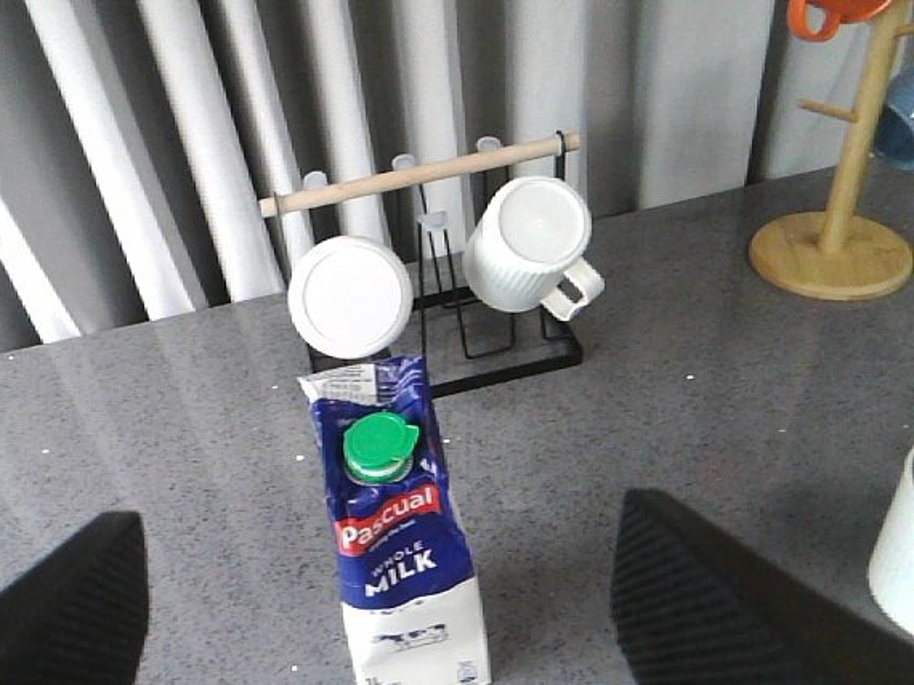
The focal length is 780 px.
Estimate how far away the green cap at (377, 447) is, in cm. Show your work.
Physical size ≈ 3.2 cm
Edges: (369, 481), (387, 413)
Apparent size = √((387 - 369)² + (481 - 413)²) = 70 px
Distance = focal length · physical size / apparent size = 780 · 3.2 / 70 = 35.7 cm
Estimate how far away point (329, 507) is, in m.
0.36
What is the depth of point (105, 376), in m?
0.74
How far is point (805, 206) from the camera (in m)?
0.80
